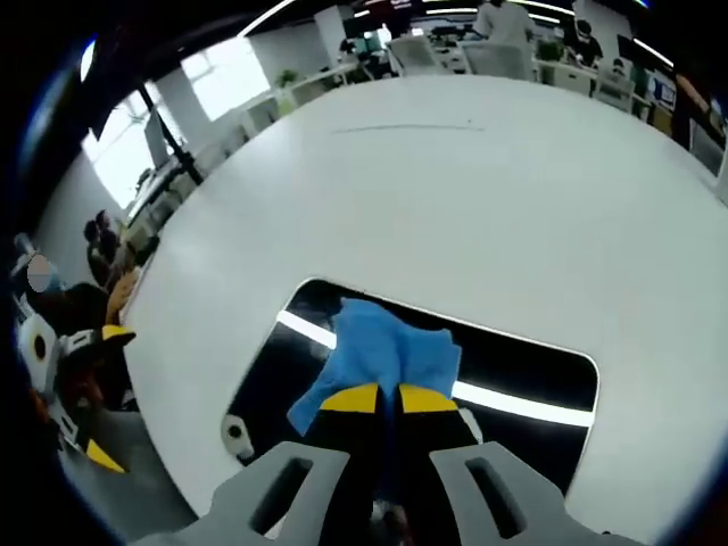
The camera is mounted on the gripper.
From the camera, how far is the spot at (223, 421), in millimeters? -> 136
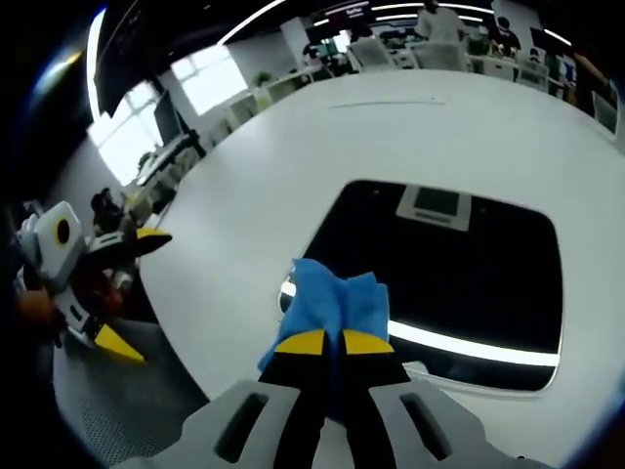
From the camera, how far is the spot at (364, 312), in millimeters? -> 114
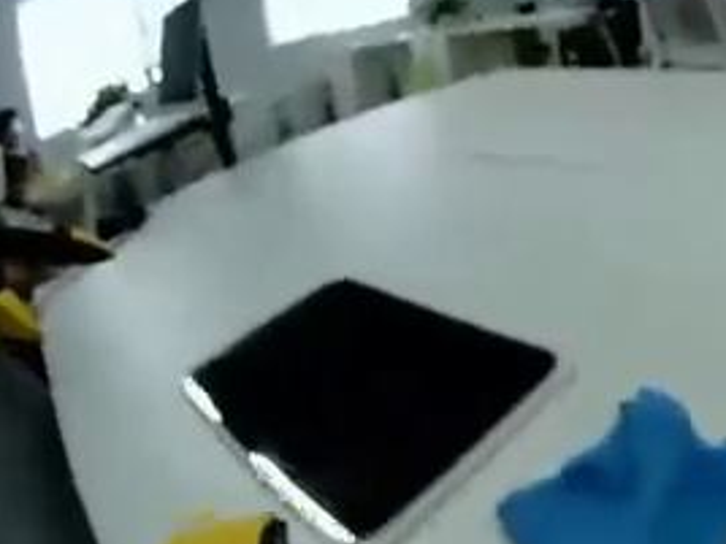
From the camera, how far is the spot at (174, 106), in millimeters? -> 1168
